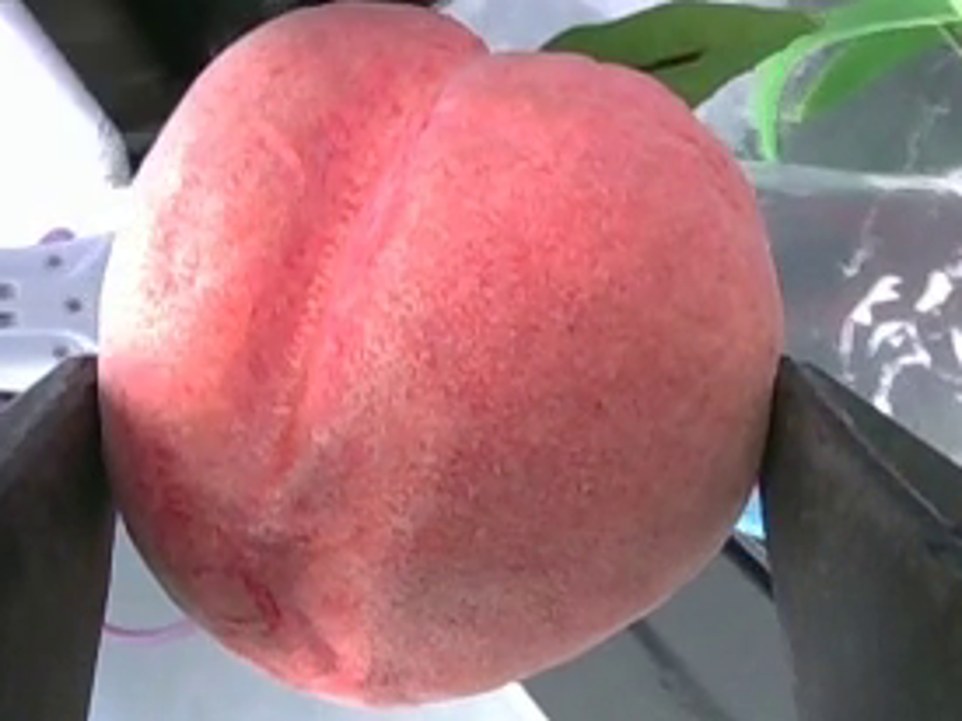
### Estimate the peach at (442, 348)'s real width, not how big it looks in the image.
Roughly 6.5 cm.

